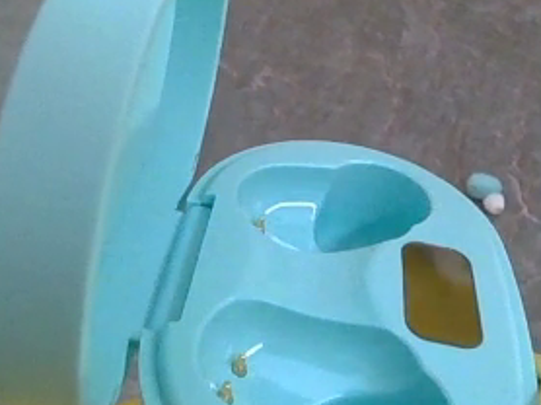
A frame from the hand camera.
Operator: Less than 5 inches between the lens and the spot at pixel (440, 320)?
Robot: Yep.
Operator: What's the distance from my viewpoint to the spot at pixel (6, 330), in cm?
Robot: Roughly 6.3 centimeters.
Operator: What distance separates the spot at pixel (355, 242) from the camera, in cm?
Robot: Roughly 10.6 centimeters.
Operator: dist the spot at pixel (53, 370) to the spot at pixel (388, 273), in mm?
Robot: Roughly 36 millimeters.
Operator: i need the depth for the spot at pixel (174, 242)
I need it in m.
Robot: Roughly 0.088 meters.
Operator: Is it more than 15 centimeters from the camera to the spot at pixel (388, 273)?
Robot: Nope.
